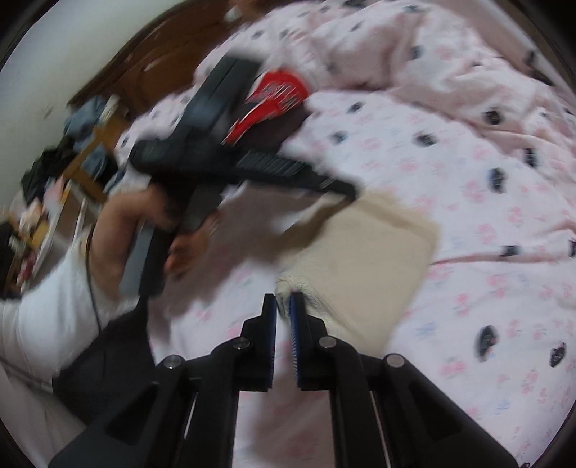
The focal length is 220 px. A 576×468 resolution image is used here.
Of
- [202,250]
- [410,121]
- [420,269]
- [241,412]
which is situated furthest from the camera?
[410,121]

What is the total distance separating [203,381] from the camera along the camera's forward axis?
57mm

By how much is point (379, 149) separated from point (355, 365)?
218mm

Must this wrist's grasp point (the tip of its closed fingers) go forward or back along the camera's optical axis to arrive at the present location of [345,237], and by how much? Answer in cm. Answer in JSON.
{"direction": "forward", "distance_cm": 3.6}

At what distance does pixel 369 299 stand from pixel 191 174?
0.140m

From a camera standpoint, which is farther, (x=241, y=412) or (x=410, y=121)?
(x=410, y=121)

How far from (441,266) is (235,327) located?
16.4 cm

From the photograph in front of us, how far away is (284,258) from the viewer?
6.85 inches

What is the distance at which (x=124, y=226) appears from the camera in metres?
0.126

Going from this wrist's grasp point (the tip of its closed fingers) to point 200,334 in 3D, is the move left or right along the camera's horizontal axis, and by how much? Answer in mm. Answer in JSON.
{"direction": "left", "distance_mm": 65}

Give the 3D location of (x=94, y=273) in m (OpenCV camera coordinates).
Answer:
(-0.142, 0.023, 0.123)

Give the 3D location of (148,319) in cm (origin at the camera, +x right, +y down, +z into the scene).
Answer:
(-13.0, 7.5, 17.8)

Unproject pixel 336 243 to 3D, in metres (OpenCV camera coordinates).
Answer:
(0.041, 0.001, 0.164)

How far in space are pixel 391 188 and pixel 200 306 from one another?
7.86 inches

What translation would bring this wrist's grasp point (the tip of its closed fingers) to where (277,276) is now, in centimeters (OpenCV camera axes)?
(-0.4, -1.1, 3.7)

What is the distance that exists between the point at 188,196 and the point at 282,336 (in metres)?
0.115

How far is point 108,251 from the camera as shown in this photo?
0.122 m

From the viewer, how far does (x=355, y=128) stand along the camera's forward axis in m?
0.241

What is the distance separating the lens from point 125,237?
0.418 feet

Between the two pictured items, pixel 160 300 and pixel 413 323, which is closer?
pixel 413 323

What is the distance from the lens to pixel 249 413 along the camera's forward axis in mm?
119

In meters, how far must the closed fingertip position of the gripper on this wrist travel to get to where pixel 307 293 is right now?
0.025

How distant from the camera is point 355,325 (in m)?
0.134

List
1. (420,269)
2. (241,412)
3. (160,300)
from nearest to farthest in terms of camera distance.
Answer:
(241,412), (420,269), (160,300)

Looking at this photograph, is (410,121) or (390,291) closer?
(390,291)

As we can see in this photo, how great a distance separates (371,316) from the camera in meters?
0.134

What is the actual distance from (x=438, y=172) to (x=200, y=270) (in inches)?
10.04
